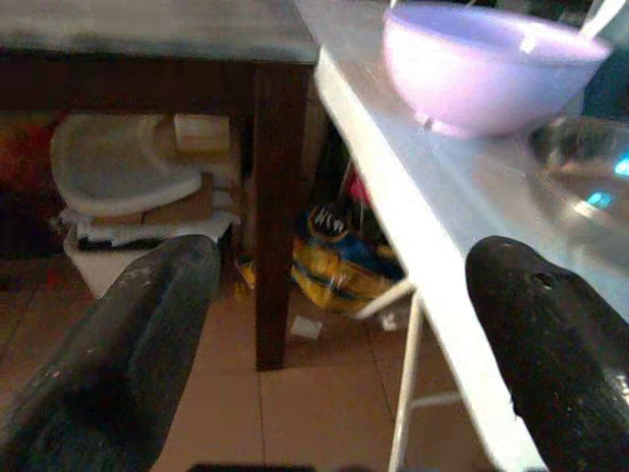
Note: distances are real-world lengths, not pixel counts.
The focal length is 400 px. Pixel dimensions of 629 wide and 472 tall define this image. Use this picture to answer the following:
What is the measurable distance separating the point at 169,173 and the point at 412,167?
77.4 centimetres

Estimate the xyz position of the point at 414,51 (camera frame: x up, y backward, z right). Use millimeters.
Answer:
(114, -248, 60)

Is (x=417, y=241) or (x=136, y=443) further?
(x=417, y=241)

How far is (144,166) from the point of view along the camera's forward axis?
91.5 centimetres

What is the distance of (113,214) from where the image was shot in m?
0.830

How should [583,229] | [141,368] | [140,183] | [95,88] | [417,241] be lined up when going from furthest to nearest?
[140,183], [95,88], [417,241], [583,229], [141,368]

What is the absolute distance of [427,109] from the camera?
10.76 inches

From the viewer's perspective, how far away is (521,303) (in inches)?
3.00

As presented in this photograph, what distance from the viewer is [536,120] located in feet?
0.824

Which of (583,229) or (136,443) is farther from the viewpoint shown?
(583,229)

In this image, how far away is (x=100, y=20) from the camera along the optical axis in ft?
1.403

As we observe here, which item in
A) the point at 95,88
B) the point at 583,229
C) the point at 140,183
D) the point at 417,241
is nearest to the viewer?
the point at 583,229

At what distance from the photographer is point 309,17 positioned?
0.524 m

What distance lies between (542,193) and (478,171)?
0.052 meters

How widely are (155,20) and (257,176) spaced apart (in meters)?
0.212

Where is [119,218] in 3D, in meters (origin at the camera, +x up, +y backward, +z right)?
(0.033, -0.832, -0.414)

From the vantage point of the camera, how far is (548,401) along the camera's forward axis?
0.068 meters

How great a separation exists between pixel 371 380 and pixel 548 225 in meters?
0.763

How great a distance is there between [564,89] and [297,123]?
30.7cm

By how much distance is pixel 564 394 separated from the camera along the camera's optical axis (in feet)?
0.211

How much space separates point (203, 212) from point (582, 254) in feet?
2.567

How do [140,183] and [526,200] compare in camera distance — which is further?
[140,183]

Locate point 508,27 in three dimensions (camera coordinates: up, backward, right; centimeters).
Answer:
(16.9, -32.3, 15.5)
